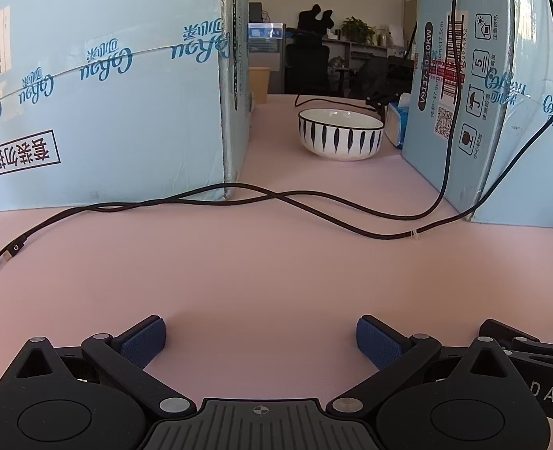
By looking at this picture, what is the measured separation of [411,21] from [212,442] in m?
4.201

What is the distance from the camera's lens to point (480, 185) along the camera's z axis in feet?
0.759

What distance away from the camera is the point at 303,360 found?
0.445 ft

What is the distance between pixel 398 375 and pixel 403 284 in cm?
12.5

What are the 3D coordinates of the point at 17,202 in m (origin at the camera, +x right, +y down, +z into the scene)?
(-0.310, -0.035, 0.253)

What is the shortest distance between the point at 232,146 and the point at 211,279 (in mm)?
124

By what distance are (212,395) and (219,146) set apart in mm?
184

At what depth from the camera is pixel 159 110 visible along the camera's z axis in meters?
0.213

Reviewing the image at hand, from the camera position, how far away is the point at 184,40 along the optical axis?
0.182 metres

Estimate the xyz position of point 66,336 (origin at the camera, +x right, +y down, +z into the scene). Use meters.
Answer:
(-0.124, 0.064, 0.133)

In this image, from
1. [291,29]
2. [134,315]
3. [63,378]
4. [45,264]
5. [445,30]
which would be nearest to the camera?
[63,378]

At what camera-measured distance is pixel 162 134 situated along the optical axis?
0.225 metres

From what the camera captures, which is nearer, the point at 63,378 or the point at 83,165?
the point at 63,378

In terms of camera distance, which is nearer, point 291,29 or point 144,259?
point 144,259

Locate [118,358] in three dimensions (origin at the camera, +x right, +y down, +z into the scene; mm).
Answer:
(-47, 39, 73)

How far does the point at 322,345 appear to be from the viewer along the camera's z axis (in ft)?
0.471

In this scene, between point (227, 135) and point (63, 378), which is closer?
point (63, 378)

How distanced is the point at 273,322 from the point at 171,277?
74mm

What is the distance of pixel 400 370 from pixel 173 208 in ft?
0.757

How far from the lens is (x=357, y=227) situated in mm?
237

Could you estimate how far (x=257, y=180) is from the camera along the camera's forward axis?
0.302 m

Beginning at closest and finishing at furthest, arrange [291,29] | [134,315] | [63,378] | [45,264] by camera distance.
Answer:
1. [63,378]
2. [134,315]
3. [45,264]
4. [291,29]

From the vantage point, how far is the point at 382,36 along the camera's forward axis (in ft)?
9.924
